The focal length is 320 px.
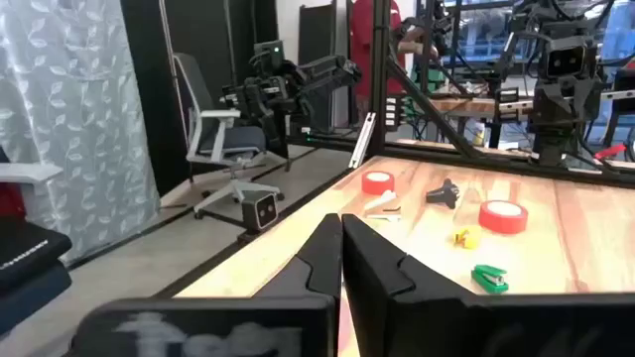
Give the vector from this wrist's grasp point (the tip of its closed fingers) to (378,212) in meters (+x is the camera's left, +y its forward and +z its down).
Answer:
(-0.090, 0.414, 0.038)

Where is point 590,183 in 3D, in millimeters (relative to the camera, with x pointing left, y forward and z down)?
(-517, 601, 12)

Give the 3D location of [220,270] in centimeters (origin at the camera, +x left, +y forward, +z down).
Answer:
(11.8, 39.7, 11.4)

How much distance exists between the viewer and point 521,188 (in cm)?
59.3

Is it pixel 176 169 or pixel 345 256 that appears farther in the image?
pixel 176 169

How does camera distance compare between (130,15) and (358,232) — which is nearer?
(358,232)

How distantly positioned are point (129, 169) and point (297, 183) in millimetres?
1339

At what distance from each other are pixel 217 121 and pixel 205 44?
3.347ft

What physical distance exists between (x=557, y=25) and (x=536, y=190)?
0.915ft

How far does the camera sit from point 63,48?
5.511 ft

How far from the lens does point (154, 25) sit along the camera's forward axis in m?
2.379

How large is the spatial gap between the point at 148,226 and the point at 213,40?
5.614 ft

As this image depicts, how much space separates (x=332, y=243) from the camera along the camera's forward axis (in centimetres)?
8.1

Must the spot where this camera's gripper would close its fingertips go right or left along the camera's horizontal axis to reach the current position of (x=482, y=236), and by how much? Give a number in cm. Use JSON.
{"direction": "right", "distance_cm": 22.1}

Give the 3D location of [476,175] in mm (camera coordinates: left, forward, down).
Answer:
(-332, 666, -5)

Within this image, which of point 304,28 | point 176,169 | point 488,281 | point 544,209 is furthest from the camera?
point 304,28

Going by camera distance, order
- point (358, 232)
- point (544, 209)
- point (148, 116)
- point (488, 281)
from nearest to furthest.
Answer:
point (358, 232) < point (488, 281) < point (544, 209) < point (148, 116)

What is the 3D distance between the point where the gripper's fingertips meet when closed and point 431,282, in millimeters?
48

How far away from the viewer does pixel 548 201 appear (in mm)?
538

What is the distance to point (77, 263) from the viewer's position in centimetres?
181.6

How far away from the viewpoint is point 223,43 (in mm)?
2974

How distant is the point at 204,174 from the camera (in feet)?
10.163

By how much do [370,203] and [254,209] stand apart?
0.208 metres

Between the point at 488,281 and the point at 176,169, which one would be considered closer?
the point at 488,281

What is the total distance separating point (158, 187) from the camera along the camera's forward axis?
259.3 cm

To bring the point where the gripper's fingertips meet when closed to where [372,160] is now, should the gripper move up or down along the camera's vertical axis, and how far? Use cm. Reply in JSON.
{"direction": "up", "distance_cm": 6.1}

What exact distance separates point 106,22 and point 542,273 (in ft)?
7.715
